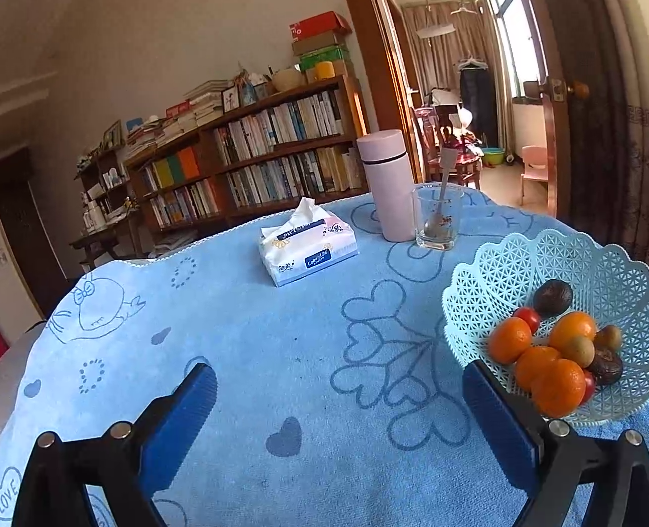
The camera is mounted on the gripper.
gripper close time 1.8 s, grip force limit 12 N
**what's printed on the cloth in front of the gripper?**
hearts and doodle outlines

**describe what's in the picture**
Two gripper fingers face a cloth-covered surface holding a tissue pack, a pink bottle, a glass cup and a basket of fruit, with bookshelves and an open doorway behind.

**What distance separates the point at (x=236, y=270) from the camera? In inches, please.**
18.8 inches.

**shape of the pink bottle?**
tall cylinder

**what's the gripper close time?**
The gripper close time is 1.8 s.

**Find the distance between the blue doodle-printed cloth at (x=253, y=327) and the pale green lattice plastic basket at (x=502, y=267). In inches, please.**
11.0 inches.

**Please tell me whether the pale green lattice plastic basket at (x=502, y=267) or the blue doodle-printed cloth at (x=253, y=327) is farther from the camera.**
The blue doodle-printed cloth.

